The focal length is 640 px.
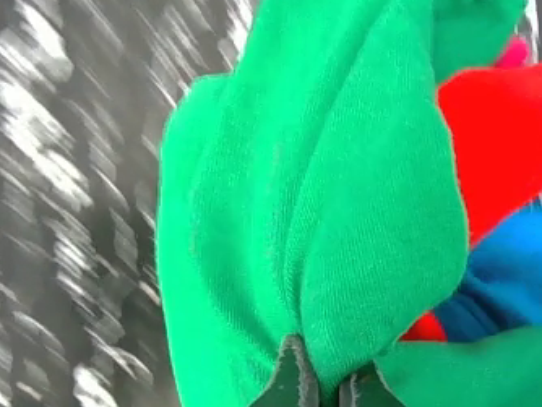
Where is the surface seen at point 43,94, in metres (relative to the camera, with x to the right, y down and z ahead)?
(-0.212, -0.100, 0.633)

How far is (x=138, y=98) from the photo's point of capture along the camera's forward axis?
60.2 cm

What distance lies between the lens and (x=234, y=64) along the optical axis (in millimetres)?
582

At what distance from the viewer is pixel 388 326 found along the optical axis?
128 mm

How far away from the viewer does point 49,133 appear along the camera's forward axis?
62.0 cm

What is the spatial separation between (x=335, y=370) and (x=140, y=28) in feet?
1.823

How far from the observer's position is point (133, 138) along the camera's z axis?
59.3 cm

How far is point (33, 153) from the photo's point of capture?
2.033 feet

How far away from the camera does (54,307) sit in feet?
1.878

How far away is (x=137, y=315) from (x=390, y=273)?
0.444 m

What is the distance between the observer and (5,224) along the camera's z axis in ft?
1.997

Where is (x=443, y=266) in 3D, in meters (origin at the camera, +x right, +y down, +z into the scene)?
(0.038, 0.014, 0.137)

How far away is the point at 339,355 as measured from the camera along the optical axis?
12.1cm

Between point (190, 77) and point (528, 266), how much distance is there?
0.350m

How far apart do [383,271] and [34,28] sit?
1.985ft

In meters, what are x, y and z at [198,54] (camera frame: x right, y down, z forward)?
(-0.063, -0.132, 0.596)

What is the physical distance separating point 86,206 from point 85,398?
6.62 inches

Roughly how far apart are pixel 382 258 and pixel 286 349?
1.12 inches

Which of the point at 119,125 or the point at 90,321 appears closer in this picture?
the point at 90,321
